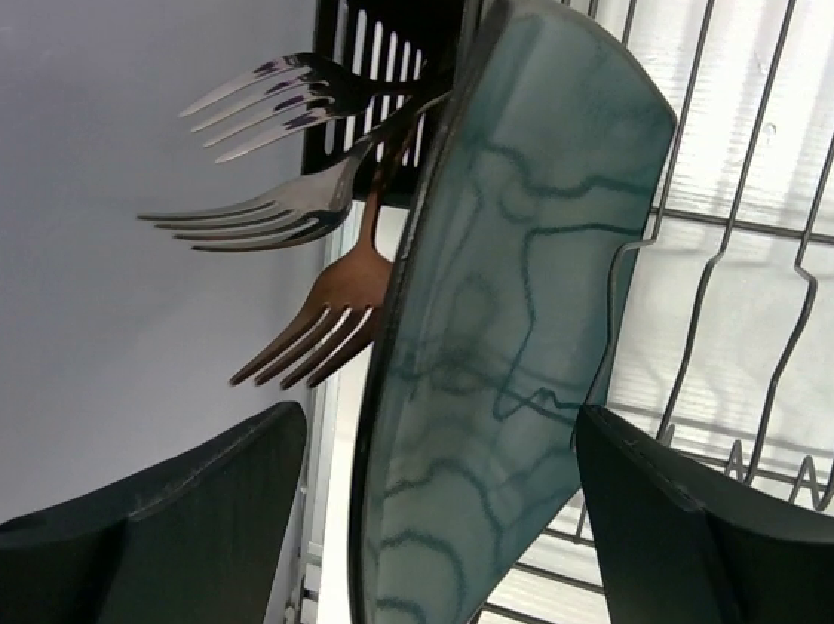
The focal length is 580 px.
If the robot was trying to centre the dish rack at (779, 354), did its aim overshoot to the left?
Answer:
Yes.
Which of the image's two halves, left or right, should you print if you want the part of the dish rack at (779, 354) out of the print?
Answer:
Left.
